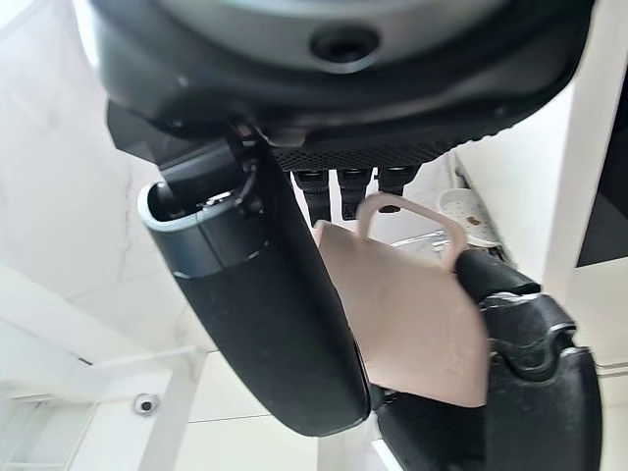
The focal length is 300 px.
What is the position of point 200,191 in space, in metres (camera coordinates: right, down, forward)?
(-0.024, -0.011, 0.062)

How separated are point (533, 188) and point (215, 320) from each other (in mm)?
484

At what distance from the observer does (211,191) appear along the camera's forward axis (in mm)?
62

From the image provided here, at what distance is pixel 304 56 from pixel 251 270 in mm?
41

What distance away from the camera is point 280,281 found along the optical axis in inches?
2.67

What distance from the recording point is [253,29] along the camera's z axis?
0.041 m

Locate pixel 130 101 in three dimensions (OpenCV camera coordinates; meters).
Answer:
(-0.030, -0.024, 0.049)

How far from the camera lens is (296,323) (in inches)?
2.86

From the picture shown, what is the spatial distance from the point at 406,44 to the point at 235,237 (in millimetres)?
44

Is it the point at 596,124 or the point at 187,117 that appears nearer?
the point at 187,117

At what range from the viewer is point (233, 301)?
67 millimetres

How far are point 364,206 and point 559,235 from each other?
14.78 inches

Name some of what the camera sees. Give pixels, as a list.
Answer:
- cup (401, 315)

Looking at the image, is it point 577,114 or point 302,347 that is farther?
point 577,114

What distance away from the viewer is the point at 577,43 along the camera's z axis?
4.5 centimetres

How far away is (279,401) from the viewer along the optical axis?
8.4 cm

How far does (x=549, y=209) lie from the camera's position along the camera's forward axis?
1.254ft

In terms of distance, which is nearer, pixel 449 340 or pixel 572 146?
pixel 449 340
